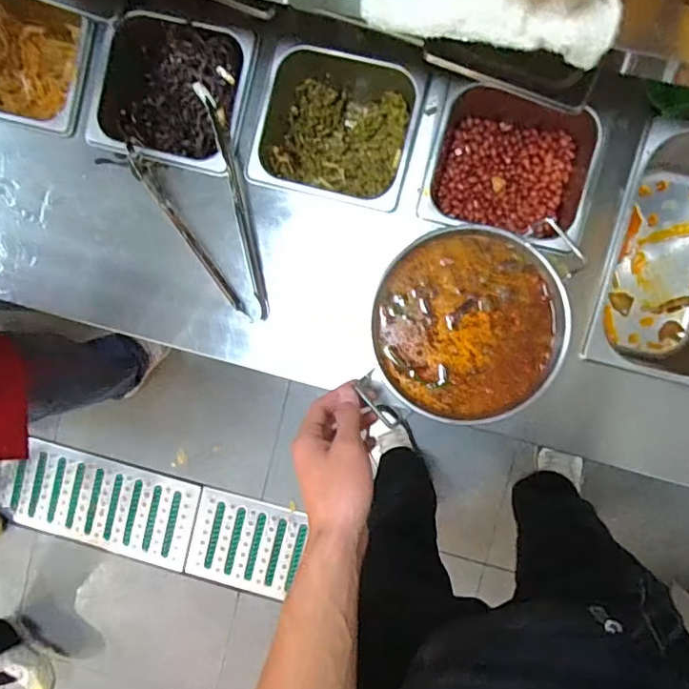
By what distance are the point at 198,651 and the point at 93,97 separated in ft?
4.656

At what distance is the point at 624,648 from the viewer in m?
0.408

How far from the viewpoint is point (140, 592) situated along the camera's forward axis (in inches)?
57.49

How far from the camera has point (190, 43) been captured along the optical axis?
62.0 centimetres

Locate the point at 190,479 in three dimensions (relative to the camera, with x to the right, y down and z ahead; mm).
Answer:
(-407, 358, 1447)

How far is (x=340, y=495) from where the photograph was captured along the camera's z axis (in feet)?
1.438

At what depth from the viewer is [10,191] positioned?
64.9 cm

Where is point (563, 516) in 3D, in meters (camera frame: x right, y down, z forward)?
(0.392, 0.307, 0.969)

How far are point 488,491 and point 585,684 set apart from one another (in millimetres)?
969

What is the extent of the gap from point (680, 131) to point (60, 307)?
0.688 m

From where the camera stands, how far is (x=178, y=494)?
1456 millimetres

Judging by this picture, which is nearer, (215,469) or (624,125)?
(624,125)

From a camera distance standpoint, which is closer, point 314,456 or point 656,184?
point 314,456

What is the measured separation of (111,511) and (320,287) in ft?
3.854

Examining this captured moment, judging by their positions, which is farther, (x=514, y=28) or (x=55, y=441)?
(x=55, y=441)

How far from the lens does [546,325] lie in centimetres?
53.1

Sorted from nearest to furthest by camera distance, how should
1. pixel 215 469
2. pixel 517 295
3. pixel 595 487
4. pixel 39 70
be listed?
pixel 517 295 → pixel 39 70 → pixel 595 487 → pixel 215 469

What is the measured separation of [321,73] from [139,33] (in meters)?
0.217

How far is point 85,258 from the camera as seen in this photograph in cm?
63.6

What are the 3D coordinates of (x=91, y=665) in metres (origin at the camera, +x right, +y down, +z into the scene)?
(-0.707, 0.900, 1.521)

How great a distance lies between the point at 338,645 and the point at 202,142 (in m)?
0.559

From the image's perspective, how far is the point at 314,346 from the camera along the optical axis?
2.033 feet

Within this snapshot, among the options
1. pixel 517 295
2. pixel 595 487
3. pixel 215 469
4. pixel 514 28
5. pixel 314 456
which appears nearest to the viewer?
pixel 514 28
